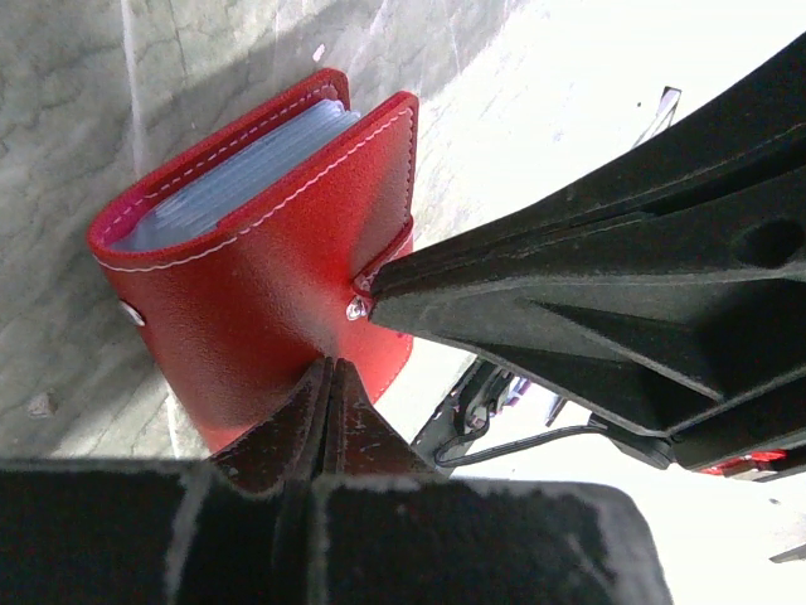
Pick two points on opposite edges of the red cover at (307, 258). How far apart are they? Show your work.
Actual size: about 7.3 cm
Edges: (150, 351), (410, 199)
Size in the image = sqrt((410 - 150)^2 + (351 - 199)^2) = 301 px
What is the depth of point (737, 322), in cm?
11.4
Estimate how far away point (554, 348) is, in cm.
13.5
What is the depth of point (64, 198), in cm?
9.6
